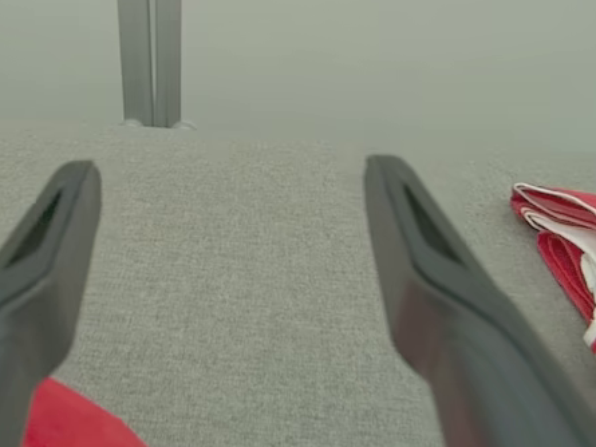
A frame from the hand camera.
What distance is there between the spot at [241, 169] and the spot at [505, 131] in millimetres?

About 466 mm.

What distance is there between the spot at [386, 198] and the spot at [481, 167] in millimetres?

About 410 mm.

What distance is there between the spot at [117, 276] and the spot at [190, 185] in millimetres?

About 103 mm.

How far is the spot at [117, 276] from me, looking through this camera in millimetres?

338 mm, roughly.

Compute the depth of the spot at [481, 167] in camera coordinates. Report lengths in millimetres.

491 mm, roughly.

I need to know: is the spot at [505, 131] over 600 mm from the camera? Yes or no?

yes

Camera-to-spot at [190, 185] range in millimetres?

Roughly 425 mm.

